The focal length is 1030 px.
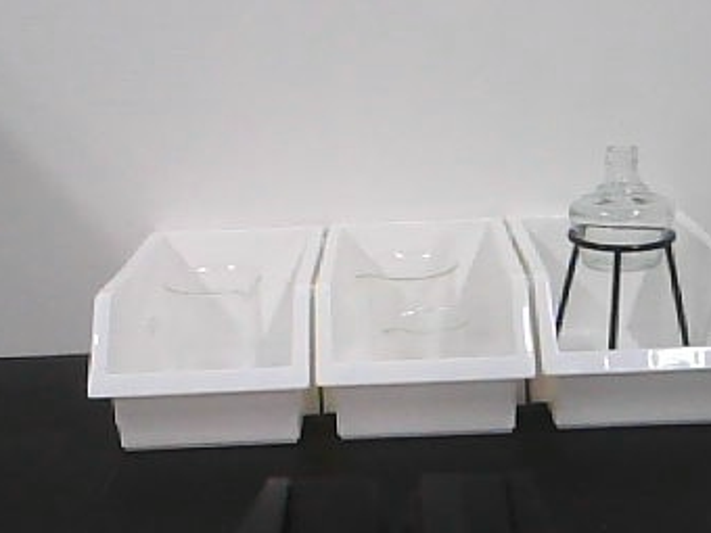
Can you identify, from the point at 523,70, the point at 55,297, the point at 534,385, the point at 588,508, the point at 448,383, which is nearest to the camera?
the point at 588,508

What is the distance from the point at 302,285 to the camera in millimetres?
751

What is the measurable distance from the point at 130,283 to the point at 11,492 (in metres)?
0.174

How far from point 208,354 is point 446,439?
0.196 m

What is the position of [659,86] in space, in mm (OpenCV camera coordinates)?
(256, -151, 868)

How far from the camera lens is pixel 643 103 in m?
0.873

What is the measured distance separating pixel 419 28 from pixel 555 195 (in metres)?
0.186

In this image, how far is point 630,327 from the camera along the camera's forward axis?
780mm

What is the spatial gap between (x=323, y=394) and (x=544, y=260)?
0.805ft

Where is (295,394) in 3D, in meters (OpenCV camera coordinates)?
(-0.041, 0.089, 0.721)

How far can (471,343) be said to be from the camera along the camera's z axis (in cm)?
74.1

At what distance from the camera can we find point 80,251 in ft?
3.033

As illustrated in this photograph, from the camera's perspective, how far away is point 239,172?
2.956 feet

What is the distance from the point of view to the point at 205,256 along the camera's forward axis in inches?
35.57

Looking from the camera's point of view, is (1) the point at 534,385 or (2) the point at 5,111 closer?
(1) the point at 534,385

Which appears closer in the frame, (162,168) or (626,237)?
(626,237)

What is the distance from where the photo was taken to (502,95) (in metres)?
0.873

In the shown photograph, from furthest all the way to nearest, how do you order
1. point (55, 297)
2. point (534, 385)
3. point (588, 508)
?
point (55, 297) > point (534, 385) > point (588, 508)

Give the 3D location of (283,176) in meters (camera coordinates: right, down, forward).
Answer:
(-0.062, -0.078, 0.901)

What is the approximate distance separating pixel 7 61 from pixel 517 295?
1.533 feet

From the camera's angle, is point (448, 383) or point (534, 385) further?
point (534, 385)

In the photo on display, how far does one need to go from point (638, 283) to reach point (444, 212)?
197 mm

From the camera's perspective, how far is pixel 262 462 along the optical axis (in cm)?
71.0
